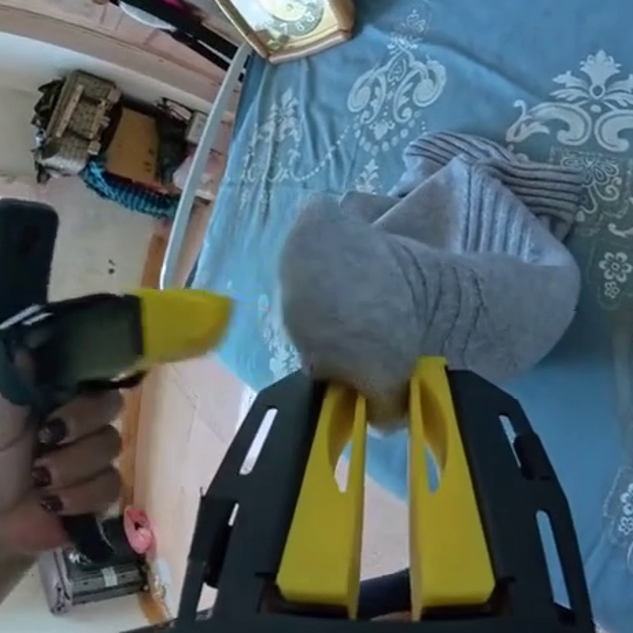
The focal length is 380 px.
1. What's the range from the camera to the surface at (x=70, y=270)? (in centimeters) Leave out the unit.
313.6
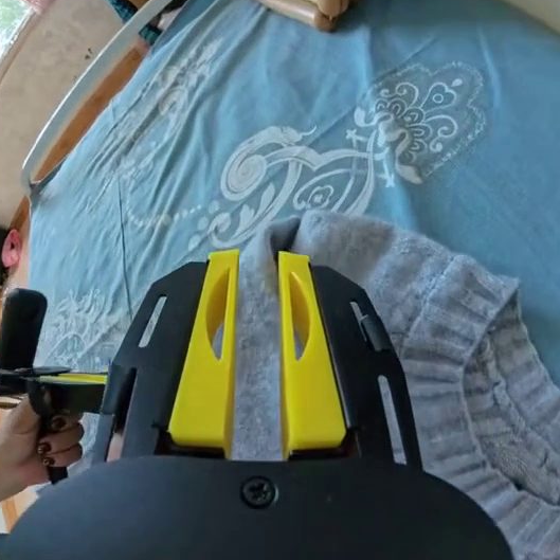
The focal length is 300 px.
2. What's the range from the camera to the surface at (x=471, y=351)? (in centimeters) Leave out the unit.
18.0
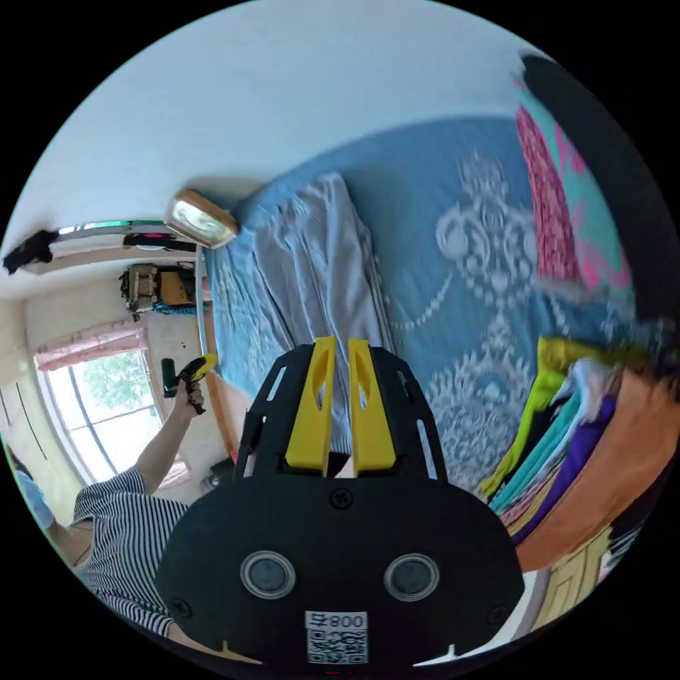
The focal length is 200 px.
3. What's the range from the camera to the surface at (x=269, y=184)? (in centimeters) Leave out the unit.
72.2
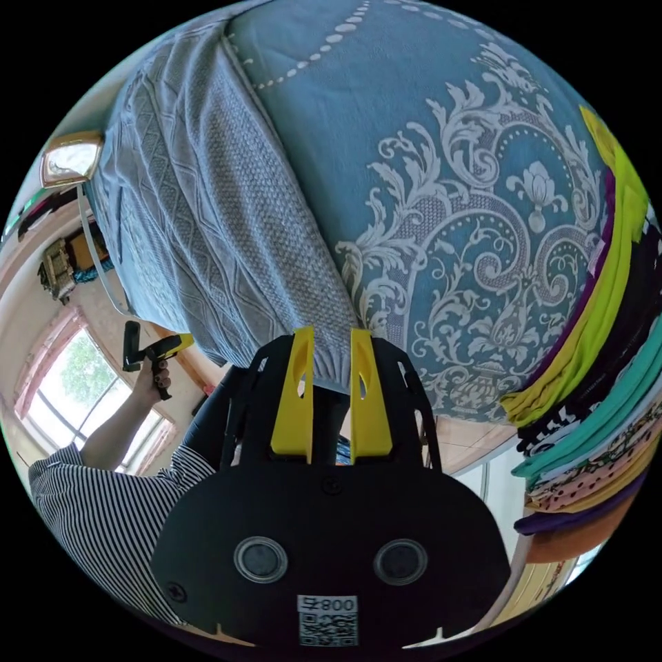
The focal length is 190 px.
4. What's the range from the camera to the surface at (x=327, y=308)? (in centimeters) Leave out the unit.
26.9
